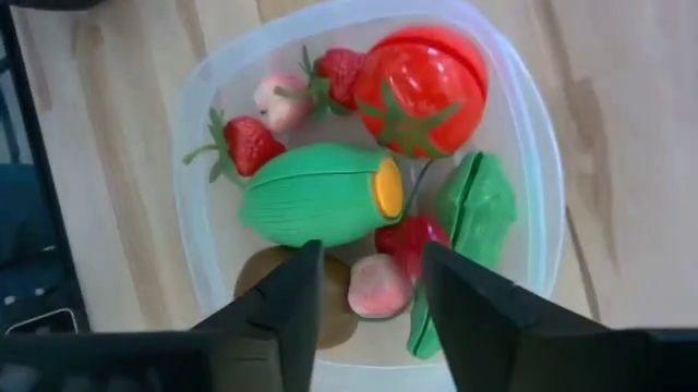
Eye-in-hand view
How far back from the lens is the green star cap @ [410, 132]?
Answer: 14.0 cm.
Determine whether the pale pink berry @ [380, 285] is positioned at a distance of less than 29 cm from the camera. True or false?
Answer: True.
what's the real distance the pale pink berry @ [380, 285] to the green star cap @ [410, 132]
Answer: 6.8 cm.
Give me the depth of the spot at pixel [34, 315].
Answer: 26.8 cm.
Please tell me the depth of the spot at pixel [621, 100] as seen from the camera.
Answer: 15.4 cm.
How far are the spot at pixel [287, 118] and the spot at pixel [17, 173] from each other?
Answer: 27.9 cm.
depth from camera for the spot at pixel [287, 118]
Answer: 17.7 cm.
